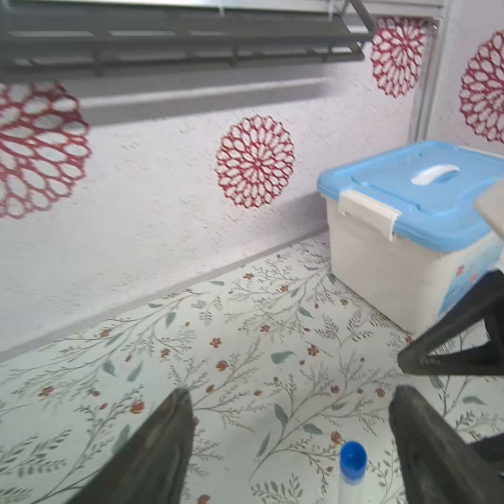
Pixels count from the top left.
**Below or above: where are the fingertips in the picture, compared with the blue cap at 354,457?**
above

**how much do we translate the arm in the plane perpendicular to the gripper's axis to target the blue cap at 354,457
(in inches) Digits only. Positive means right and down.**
1.4, 3.9

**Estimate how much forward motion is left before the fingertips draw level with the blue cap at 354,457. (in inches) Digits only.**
1.5

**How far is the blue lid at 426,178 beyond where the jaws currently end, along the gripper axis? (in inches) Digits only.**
15.1

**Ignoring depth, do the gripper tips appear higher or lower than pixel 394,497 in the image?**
higher

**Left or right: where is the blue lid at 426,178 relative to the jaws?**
right

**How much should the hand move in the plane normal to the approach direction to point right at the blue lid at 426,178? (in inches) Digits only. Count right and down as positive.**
8.0, 2.0

